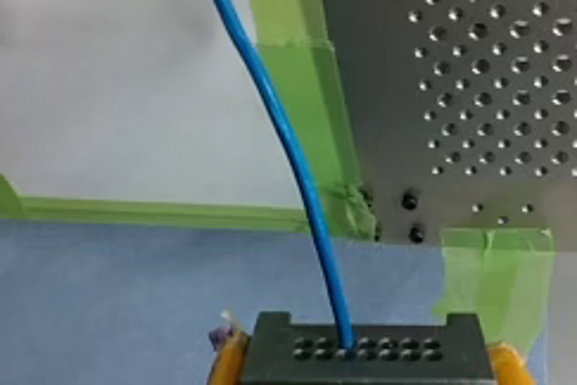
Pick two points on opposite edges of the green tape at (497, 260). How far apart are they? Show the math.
True size ≈ 7.0 cm
Opposite edges: (445, 283), (546, 293)
Size in the image = √((546 - 445)² + (293 - 283)²) = 101 px
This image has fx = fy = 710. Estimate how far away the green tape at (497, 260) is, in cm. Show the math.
Distance = focal length · true size / size in the image = 710 · 7.0 / 101 = 49.2 cm
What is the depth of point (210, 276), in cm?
63.6
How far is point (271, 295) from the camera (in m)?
0.64
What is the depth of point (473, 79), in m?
0.38
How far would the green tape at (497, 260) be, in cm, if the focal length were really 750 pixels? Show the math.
Distance = focal length · true size / size in the image = 750 · 7.0 / 101 = 52.0 cm
